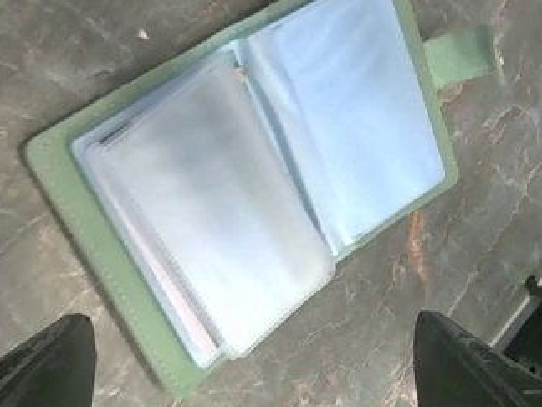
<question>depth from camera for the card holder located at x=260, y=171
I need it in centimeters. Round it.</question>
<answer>around 26 centimeters</answer>
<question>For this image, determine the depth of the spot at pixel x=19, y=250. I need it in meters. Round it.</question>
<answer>around 0.22 meters</answer>
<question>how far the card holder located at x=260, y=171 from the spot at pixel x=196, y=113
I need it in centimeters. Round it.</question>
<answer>around 3 centimeters</answer>
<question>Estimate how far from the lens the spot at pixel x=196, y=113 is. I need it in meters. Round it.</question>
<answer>around 0.24 meters</answer>
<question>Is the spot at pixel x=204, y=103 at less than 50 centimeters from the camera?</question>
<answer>yes</answer>
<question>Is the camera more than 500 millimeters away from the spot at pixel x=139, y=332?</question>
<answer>no</answer>
